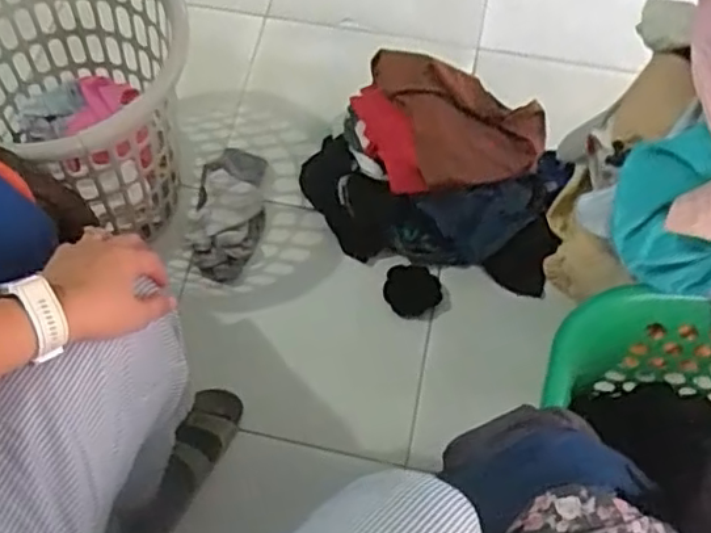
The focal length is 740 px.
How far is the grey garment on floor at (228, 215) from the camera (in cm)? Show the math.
Endpoints: (243, 150), (215, 283)
Real size ≈ 22.3 cm
Size in the image = √((243 - 215)² + (283 - 150)²) = 136 px
Depth = focal length × real size / size in the image = 740 × 22.3 / 136 = 121.3 cm
